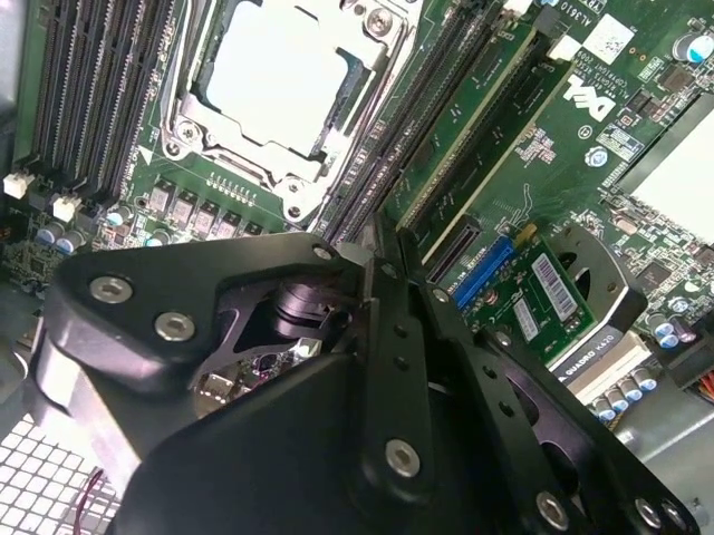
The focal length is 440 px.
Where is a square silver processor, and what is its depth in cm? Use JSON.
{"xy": [298, 78], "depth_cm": 15.8}
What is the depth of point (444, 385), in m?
0.101
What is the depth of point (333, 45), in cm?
15.2
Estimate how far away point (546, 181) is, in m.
0.179
